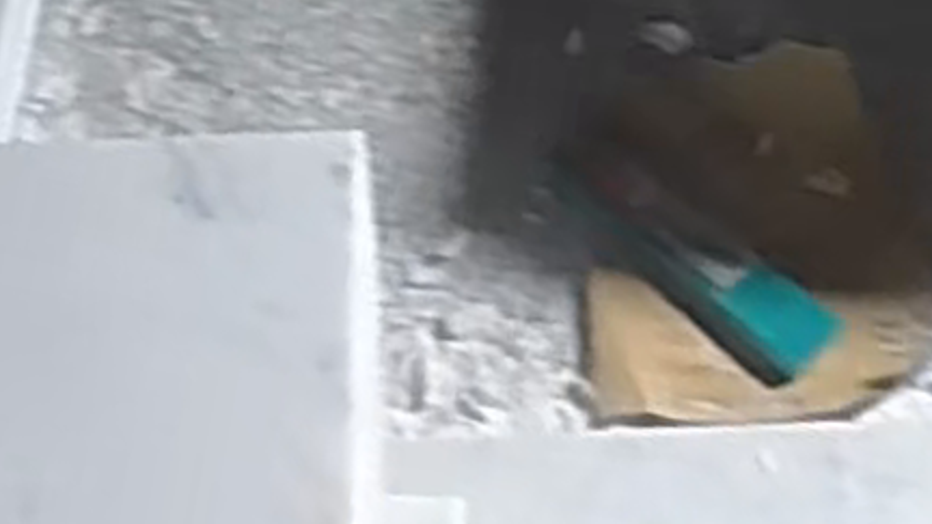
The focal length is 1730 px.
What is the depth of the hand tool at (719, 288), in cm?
56.1
